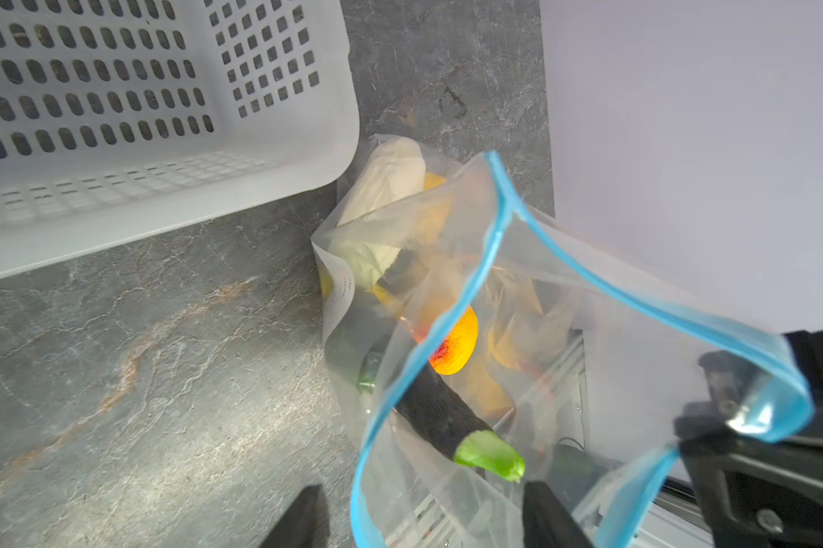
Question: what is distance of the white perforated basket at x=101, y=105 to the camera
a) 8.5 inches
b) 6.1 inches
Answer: a) 8.5 inches

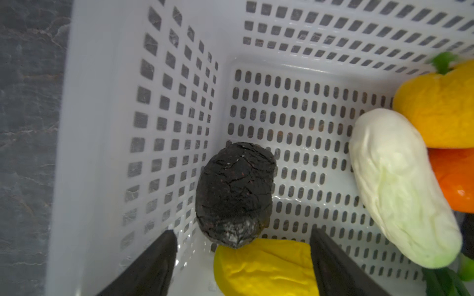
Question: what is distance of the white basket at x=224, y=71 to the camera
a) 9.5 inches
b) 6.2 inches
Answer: b) 6.2 inches

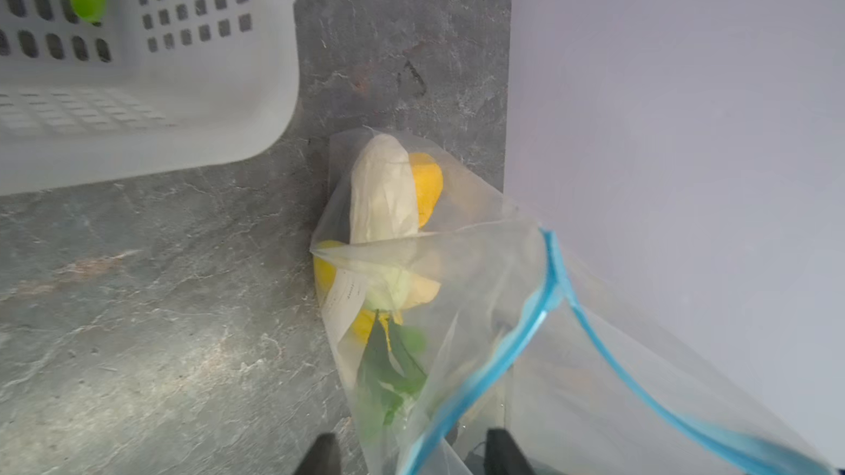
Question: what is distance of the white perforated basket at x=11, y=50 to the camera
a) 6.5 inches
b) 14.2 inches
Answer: a) 6.5 inches

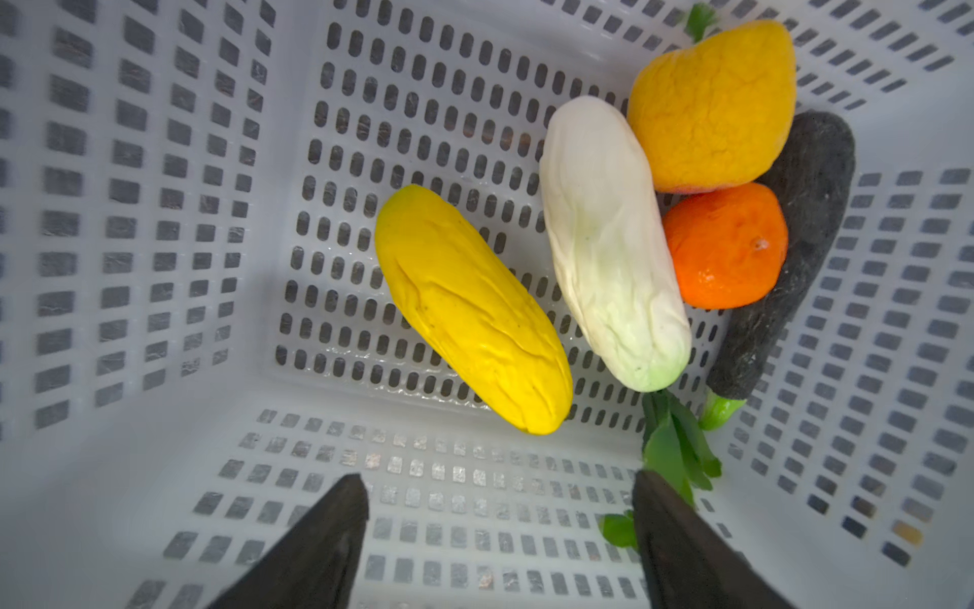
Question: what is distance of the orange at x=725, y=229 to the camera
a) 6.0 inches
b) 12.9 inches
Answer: a) 6.0 inches

